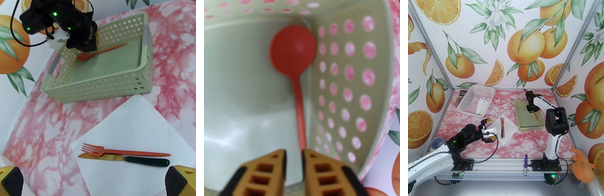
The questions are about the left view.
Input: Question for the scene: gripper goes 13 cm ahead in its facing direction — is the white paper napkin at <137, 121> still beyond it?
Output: Yes
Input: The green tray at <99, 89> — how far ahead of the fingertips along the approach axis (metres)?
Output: About 0.274 m
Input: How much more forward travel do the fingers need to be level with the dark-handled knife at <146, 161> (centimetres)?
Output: About 11.1 cm
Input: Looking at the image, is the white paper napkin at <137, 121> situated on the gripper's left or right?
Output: Right
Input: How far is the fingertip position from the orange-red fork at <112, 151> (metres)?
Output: About 0.224 m
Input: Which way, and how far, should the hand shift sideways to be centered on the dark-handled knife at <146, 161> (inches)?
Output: 3.9 in right
